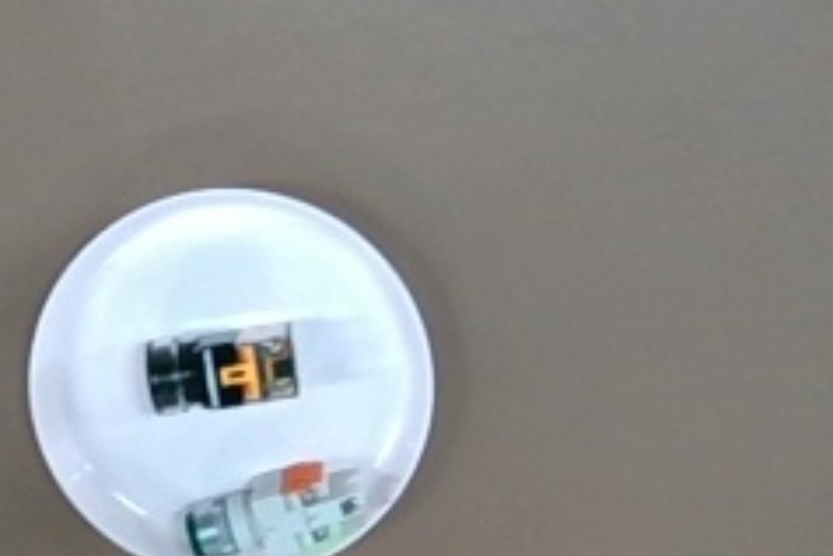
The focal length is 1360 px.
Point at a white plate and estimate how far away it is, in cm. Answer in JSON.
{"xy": [218, 257], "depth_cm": 61.4}
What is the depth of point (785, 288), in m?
0.615
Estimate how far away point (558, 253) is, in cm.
61.6
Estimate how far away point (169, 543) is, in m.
0.635
